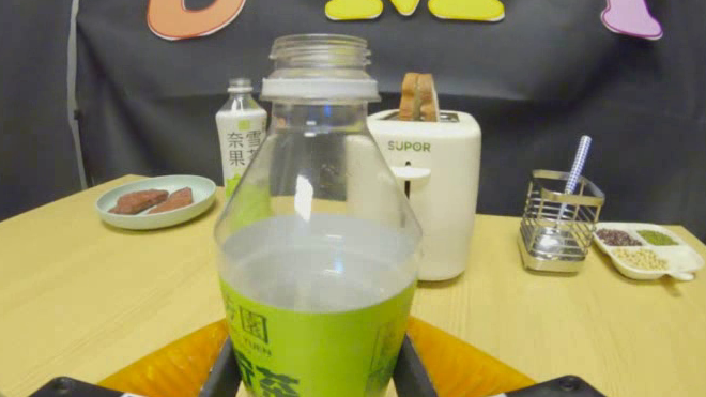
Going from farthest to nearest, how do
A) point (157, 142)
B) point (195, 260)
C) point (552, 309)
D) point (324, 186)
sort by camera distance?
point (157, 142) > point (195, 260) > point (552, 309) > point (324, 186)

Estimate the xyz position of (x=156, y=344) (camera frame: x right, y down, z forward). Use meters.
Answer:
(-0.154, 0.138, 0.221)

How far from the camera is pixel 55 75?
2.039 ft

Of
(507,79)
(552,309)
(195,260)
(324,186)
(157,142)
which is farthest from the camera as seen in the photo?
(157,142)

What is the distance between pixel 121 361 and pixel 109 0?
3.240 feet

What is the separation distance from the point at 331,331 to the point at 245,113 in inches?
12.26

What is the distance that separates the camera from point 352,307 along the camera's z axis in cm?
9.1

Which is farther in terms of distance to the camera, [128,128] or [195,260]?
[128,128]

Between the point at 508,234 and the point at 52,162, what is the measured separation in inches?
43.04

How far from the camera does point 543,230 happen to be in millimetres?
344

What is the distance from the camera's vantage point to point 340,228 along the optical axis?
0.095 metres

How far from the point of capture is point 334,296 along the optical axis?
0.090 meters

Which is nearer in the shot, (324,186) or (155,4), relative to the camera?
(324,186)

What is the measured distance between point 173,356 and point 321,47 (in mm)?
132

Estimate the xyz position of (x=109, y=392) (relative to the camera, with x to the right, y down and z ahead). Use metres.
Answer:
(-0.066, 0.065, 0.063)

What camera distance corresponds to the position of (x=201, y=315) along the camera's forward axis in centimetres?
26.9

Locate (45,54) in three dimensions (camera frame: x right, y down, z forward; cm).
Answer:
(-84.2, -45.4, 56.9)

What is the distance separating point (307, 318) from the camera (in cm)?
8.9

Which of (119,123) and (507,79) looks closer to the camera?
(507,79)

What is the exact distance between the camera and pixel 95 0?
1.968 ft

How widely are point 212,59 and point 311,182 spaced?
0.667m

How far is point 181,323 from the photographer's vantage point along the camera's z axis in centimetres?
25.3

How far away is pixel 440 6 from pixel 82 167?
1022 millimetres
